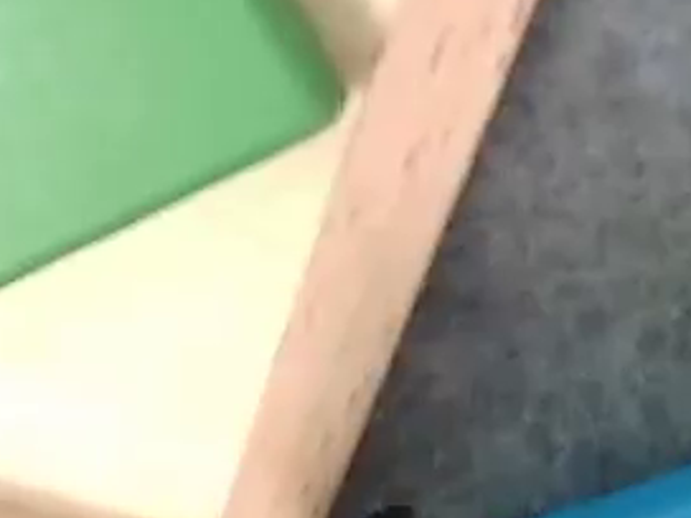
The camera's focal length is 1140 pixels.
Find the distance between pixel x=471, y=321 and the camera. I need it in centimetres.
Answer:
10.6
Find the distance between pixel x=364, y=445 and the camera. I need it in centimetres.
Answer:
11.3
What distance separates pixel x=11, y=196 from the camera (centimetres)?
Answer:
9.5
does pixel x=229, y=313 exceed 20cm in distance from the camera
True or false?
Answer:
false
